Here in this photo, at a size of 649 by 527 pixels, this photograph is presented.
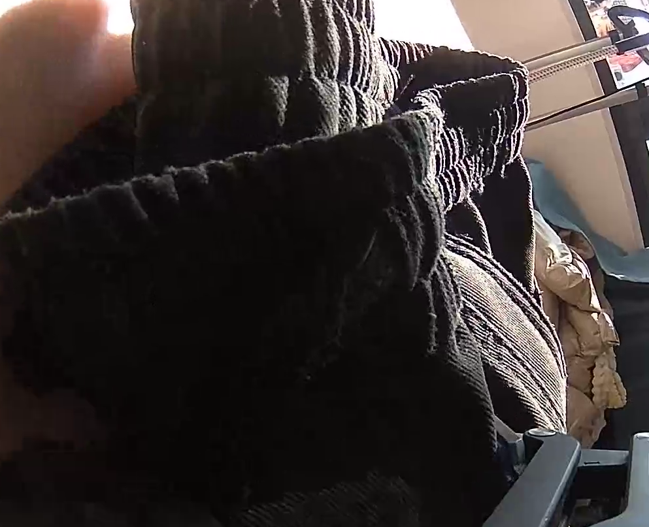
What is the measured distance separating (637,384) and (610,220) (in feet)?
2.064

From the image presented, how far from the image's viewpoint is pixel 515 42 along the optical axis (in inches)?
51.59

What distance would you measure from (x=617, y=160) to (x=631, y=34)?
0.495 metres

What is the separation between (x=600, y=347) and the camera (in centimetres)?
107.2

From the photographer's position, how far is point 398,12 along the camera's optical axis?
0.245m

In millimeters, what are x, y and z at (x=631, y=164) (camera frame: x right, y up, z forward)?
(1014, 344, 1377)

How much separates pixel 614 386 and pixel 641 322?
1.378 feet

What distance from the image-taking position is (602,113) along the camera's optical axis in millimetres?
1305

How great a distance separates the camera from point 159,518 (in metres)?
0.066

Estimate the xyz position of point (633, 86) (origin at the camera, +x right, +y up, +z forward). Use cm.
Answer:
(71.9, 43.1, 93.3)

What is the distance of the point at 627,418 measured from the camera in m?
1.559

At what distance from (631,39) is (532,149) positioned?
0.548 meters

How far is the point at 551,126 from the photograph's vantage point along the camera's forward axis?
137.4cm

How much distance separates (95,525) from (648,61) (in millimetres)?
1284

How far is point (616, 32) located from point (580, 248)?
61.8cm

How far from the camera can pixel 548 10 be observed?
1.219 metres

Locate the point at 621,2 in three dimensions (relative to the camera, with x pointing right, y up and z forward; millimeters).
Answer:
(1009, 930, 1289)

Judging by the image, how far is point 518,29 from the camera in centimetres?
128.8
